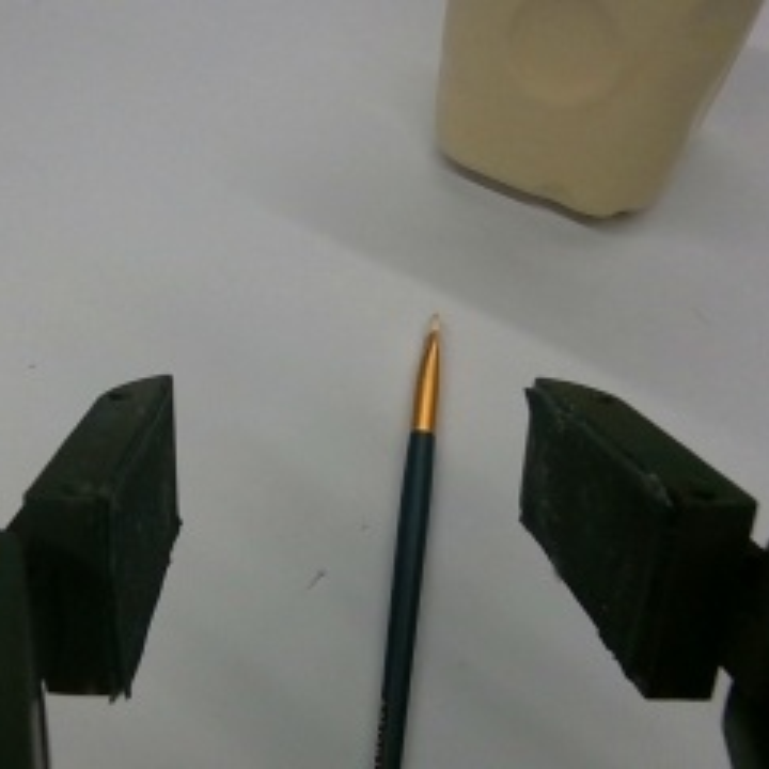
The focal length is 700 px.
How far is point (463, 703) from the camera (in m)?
0.17
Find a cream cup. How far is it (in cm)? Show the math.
Position in the image: (591, 97)
Edge pixels: (437, 108), (706, 108)
Apparent span = 706 - 437 = 269 px
Actual span ~ 8.2 cm
Distance = focal length * actual span / apparent span = 700 * 8.2 / 269 = 21.3 cm
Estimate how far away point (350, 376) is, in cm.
21.5
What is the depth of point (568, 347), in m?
0.21
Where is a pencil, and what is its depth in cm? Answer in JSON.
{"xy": [408, 543], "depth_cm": 18.3}
